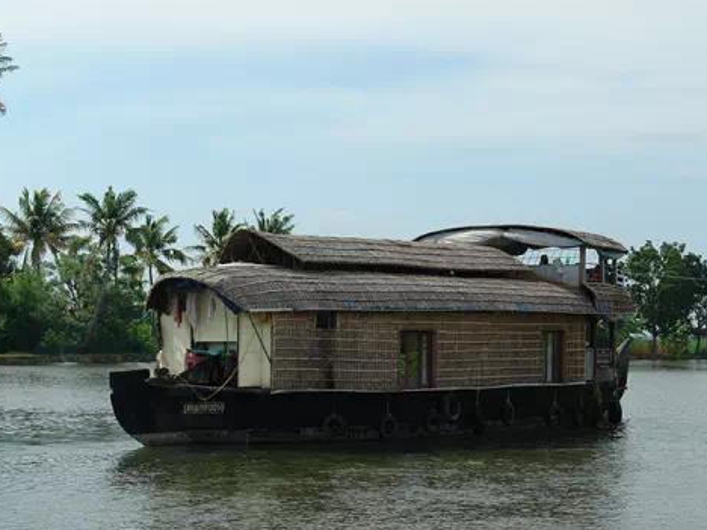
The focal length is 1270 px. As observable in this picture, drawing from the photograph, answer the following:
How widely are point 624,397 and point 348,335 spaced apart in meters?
24.4

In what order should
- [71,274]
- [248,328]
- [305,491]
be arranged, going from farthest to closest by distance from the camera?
[71,274]
[248,328]
[305,491]

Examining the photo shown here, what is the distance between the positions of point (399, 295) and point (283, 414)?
3.15m

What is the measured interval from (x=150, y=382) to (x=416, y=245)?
6.96 m

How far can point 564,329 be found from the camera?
2772 cm

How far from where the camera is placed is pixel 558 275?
96.4ft

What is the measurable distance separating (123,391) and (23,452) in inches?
100

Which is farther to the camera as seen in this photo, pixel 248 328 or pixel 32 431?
pixel 32 431

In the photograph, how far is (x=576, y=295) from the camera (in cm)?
2817

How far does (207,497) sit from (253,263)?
7566 millimetres

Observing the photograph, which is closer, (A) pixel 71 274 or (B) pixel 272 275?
(B) pixel 272 275

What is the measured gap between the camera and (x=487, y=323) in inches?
1004

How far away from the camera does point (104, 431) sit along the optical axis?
2774 centimetres

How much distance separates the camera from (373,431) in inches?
926

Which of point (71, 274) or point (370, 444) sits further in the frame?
point (71, 274)

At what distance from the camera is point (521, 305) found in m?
25.9

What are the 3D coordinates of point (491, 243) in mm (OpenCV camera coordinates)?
(3284, -502, 30118)

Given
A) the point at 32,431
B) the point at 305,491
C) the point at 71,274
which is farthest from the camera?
the point at 71,274

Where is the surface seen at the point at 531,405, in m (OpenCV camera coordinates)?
(3.77, 2.99, 26.89)

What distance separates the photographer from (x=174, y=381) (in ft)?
74.3

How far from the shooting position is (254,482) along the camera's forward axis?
19204 millimetres

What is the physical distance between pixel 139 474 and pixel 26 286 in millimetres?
49249

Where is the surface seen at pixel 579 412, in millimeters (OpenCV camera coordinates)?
(5074, 3327, 28448)
